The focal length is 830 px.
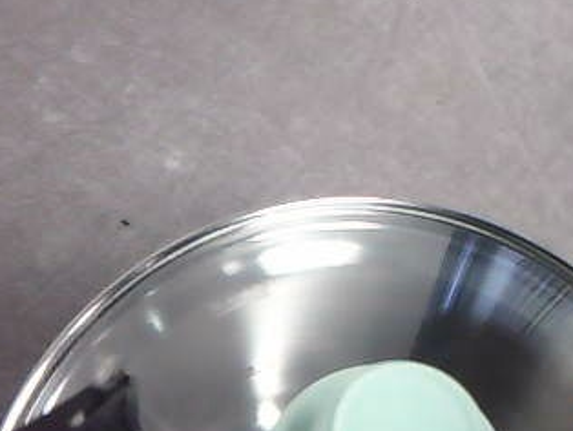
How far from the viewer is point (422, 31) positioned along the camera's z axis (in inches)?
18.36

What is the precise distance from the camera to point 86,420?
0.11 m

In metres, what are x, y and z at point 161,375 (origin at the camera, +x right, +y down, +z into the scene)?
(-0.027, 0.035, 0.186)

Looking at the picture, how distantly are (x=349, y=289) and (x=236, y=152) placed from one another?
0.721 ft

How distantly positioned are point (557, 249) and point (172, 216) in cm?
18.1

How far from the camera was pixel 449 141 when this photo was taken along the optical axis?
420mm

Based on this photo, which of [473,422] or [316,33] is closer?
[473,422]

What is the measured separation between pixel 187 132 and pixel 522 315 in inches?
9.85

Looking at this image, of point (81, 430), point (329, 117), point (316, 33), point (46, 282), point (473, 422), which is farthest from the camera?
point (316, 33)

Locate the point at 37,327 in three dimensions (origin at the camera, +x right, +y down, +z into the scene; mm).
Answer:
(-99, 45, 356)

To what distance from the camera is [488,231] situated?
0.21 meters

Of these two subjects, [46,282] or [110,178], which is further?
[110,178]

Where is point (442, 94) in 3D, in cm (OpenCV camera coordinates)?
(8.4, -6.6, 44.0)

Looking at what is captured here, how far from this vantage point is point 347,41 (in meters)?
0.46

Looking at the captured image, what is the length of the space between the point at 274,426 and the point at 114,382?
5.0cm

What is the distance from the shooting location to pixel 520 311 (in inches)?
7.90

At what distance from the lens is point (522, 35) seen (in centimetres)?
46.8

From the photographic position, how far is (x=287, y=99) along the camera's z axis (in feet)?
1.42

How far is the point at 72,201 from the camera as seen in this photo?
0.39 metres

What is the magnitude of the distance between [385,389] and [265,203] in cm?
25.3

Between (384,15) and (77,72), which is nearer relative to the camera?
(77,72)

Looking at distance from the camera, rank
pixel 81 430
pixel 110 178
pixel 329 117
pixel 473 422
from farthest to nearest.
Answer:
pixel 329 117 > pixel 110 178 > pixel 473 422 > pixel 81 430

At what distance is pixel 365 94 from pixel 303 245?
24.6 cm
